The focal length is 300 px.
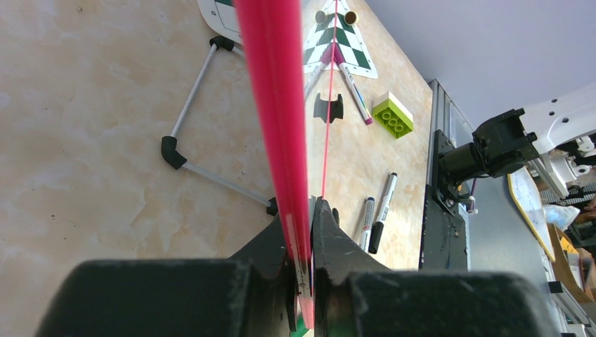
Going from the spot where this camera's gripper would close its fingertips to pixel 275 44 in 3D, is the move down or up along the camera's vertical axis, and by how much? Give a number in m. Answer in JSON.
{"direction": "up", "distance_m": 0.037}

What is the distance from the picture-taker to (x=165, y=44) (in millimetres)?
265

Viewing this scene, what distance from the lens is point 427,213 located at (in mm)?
470

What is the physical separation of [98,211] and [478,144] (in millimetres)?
529

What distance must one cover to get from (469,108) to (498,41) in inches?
7.06

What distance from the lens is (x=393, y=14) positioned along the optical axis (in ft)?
2.326

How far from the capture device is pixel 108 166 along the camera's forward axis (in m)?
0.199

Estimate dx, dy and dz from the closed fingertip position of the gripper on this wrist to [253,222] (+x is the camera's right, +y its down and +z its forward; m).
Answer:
(-0.042, 0.026, 0.107)

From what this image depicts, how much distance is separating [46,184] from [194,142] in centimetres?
10.0

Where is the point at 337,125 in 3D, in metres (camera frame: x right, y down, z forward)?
(0.044, -0.056, 0.395)

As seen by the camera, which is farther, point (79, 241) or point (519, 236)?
point (519, 236)

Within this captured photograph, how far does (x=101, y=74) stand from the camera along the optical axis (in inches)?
8.62

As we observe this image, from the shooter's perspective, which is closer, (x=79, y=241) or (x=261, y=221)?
(x=79, y=241)

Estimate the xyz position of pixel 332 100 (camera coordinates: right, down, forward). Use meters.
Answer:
(0.039, -0.092, 0.411)

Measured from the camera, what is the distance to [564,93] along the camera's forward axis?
70.4cm

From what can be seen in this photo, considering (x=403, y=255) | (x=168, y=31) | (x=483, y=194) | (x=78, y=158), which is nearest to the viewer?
(x=78, y=158)

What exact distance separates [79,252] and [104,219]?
22 mm

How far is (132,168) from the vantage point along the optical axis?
209 mm

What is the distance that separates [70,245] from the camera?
0.560 feet

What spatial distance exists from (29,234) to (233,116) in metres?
0.171

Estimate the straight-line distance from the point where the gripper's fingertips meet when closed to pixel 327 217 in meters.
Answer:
0.027

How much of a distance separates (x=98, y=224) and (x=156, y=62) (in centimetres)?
14.1

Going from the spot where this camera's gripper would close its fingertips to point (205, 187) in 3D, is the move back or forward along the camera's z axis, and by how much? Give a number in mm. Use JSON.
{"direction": "forward", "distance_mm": 90}

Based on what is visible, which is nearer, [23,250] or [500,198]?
[23,250]

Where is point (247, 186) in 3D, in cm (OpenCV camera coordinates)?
(-4.9, 1.6, 26.5)

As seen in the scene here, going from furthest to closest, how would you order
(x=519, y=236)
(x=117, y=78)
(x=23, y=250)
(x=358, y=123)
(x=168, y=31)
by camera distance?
(x=519, y=236) → (x=358, y=123) → (x=168, y=31) → (x=117, y=78) → (x=23, y=250)

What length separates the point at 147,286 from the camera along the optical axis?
3.2 centimetres
